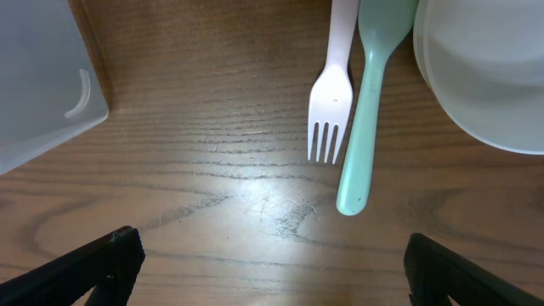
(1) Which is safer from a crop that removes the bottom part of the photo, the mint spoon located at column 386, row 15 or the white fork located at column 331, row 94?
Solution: the mint spoon
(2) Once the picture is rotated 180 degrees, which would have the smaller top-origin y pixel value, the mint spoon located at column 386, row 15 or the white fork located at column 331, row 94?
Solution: the white fork
